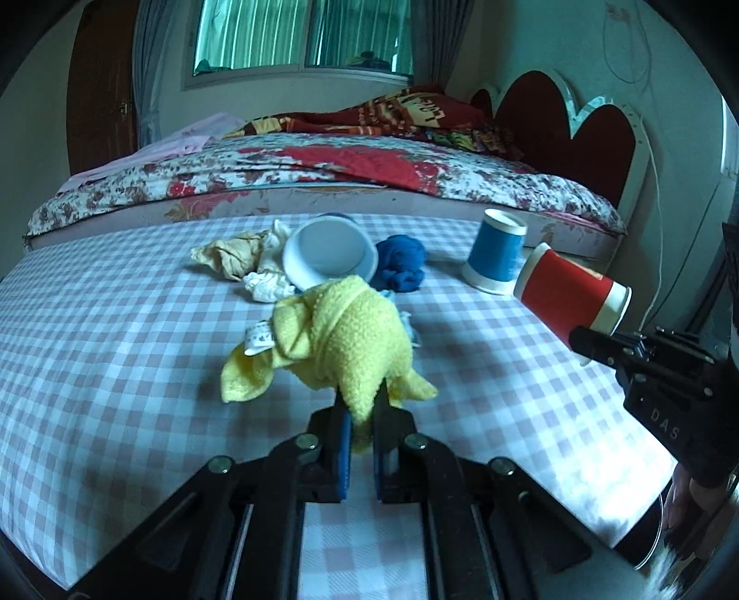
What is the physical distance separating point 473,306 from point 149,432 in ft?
1.027

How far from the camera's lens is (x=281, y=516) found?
0.050m

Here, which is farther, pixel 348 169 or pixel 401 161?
pixel 401 161

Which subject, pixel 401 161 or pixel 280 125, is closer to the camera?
pixel 401 161

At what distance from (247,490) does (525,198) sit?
2.372ft

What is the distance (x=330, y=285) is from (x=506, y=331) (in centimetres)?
20.9

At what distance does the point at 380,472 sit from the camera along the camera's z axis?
6.8cm

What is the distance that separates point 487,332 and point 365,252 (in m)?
0.140

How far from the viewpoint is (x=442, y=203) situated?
20.72 inches

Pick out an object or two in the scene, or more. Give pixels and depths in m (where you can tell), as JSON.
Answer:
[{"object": "yellow cloth", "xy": [342, 342], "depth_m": 0.109}, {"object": "crumpled papers", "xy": [240, 259], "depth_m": 0.274}, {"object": "bed", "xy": [327, 184], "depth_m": 0.483}, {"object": "checked desk", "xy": [116, 369]}]

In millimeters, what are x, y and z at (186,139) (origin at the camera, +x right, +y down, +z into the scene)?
(-662, -667, 770)

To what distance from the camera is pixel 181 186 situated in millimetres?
421

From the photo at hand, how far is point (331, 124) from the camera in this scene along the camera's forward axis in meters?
1.189

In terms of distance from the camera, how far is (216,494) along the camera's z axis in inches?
2.20

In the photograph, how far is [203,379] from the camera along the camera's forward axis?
188 millimetres

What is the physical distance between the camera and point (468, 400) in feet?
0.633

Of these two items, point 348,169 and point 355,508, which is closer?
point 355,508

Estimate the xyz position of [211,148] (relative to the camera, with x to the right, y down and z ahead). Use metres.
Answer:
(-0.456, -0.508, 0.671)
